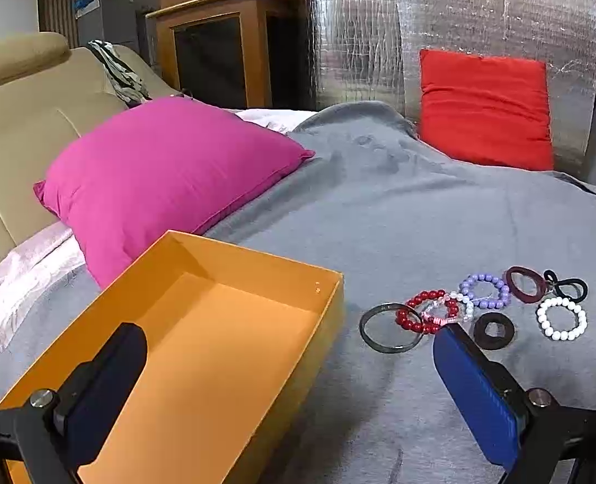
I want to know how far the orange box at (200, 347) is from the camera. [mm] 296 mm
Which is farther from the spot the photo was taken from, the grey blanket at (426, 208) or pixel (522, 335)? the grey blanket at (426, 208)
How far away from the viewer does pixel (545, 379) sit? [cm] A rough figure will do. 23 cm
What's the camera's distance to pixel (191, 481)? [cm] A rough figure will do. 19 cm
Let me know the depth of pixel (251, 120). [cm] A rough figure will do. 78 cm
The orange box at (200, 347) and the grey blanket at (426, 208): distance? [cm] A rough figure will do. 39 cm
